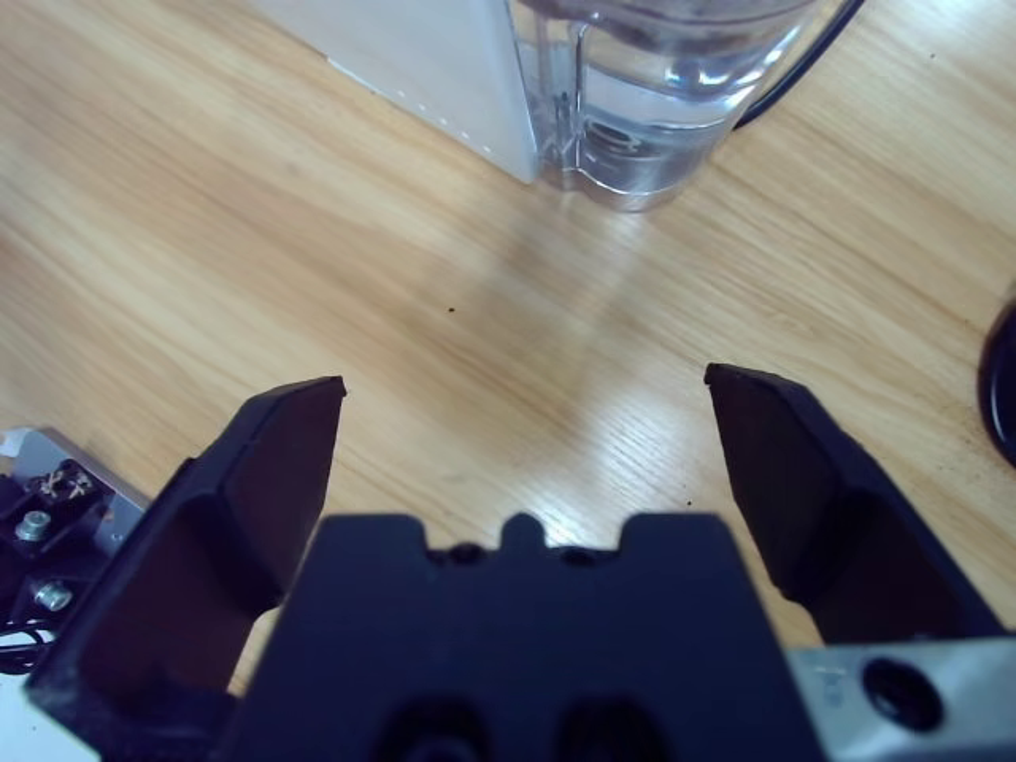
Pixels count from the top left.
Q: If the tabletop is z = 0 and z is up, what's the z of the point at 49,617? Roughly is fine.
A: Its height is 4cm.
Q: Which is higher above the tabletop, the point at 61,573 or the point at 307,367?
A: The point at 61,573 is higher.
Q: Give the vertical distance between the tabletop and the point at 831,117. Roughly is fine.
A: Its height is 0cm.
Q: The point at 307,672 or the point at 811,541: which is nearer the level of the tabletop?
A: It's the point at 811,541.
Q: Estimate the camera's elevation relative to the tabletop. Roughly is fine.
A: It's 25cm up.
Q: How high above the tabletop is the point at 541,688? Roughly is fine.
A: It's 21cm up.
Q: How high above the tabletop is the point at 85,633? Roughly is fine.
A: It's 20cm up.
